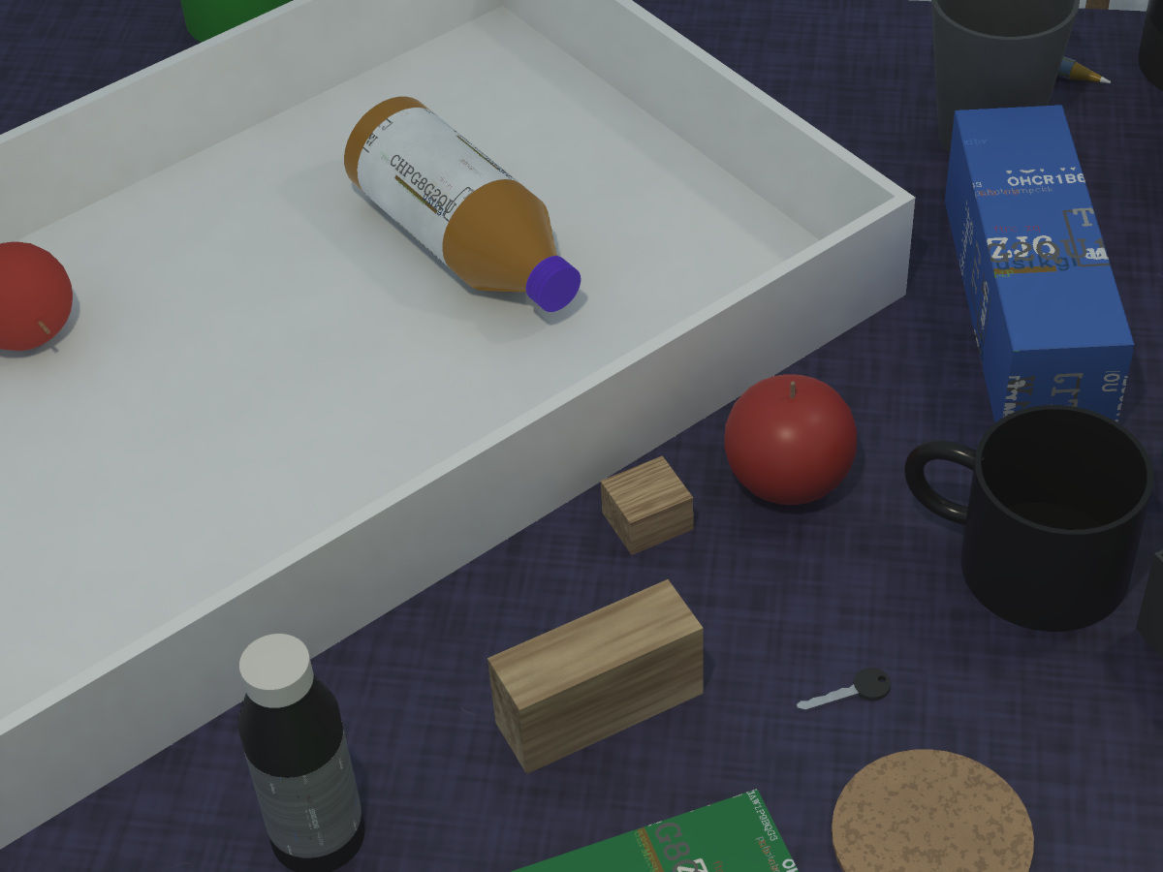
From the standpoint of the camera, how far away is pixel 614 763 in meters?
0.995

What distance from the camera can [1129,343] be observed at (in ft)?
3.529

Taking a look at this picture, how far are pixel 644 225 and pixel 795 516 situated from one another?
0.250 metres

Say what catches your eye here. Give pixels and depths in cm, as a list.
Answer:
- bottle (457,202): 118.9 cm
- mug (1053,490): 108.3 cm

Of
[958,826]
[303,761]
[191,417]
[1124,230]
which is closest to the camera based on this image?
[303,761]

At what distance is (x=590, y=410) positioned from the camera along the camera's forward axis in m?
1.077

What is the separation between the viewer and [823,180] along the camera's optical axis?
121.0 cm

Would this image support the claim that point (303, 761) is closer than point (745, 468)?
Yes

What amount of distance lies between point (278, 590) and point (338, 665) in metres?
0.066

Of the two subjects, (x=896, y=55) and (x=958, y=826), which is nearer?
(x=958, y=826)

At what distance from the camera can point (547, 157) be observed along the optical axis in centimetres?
131.0

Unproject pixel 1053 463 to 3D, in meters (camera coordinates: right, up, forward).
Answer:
(0.247, -0.014, 1.068)

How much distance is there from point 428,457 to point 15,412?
0.244m

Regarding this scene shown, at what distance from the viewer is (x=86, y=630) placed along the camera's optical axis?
106.2cm

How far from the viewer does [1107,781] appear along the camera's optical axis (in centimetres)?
97.5

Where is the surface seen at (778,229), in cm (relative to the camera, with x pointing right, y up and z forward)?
(12.1, 12.7, 125.3)

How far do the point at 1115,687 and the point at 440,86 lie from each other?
617 mm

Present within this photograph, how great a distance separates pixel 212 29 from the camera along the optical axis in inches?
55.21
